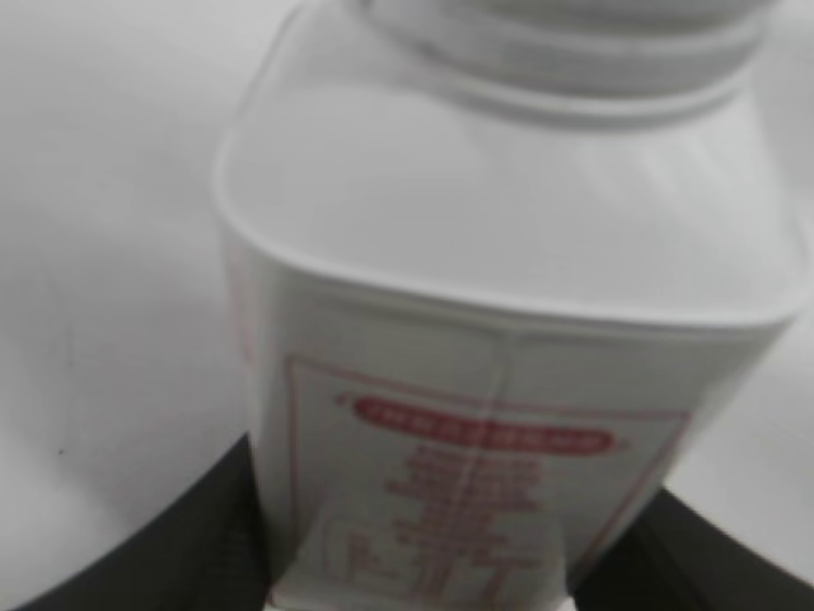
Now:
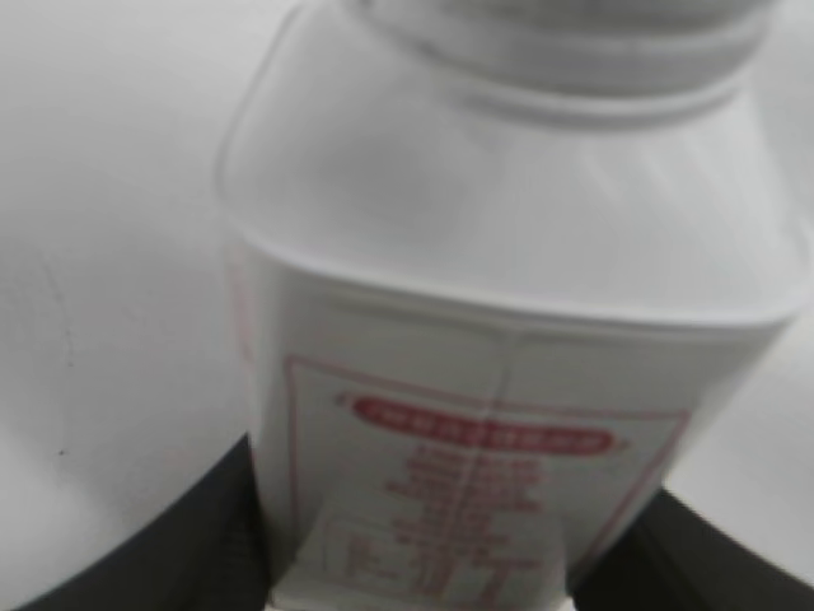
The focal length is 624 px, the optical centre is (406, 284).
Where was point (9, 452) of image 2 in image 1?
[8, 452]
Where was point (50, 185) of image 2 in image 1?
[50, 188]
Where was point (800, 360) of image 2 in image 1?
[799, 361]
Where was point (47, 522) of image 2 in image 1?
[46, 522]
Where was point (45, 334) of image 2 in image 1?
[44, 335]
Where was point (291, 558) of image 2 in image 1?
on the gripper
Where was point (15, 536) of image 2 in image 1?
[14, 536]
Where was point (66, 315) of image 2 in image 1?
[66, 316]
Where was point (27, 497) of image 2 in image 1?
[26, 496]
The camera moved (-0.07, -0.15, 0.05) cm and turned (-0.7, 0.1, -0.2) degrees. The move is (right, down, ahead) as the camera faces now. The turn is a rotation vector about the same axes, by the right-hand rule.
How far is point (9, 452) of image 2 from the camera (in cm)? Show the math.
Match in image 1: (8, 452)
Lens distortion: small
With the camera's turn undone = (8, 452) rotated by (0.7, -0.1, 0.2) degrees = (7, 443)
Disparity in y = 443 − 452 = -9 px, too small to triangulate
Estimated depth ≈ 12.0 cm
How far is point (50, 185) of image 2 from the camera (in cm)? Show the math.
Match in image 1: (50, 188)
Lens distortion: small
With the camera's turn undone = (50, 188) rotated by (0.7, -0.1, 0.2) degrees = (48, 179)
Disparity in y = 179 − 185 = -6 px, too small to triangulate
Estimated depth ≈ 17.2 cm
